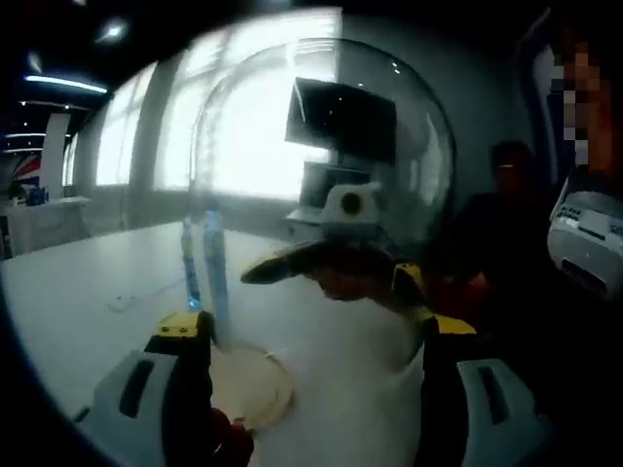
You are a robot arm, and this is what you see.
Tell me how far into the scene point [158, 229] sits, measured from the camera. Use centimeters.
84 cm
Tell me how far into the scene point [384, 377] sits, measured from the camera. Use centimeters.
22 cm
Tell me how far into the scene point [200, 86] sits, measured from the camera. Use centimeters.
140 cm
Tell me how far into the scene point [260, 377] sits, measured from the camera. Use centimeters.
20 cm
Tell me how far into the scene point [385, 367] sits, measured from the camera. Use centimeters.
24 cm
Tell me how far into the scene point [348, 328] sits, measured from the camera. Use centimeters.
35 cm
